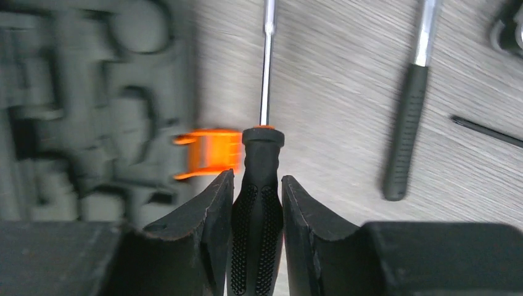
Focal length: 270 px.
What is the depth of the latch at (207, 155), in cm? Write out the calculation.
True size ≈ 3.8 cm
Opposite edges: (207, 128), (208, 174)
Size in pixels = √((208 − 207)² + (174 − 128)²) = 46 px
Distance = focal length × true size / size in pixels = 270 × 3.8 / 46 = 22.3 cm
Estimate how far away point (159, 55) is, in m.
0.194
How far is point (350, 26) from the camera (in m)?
0.194
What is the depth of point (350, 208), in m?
0.238
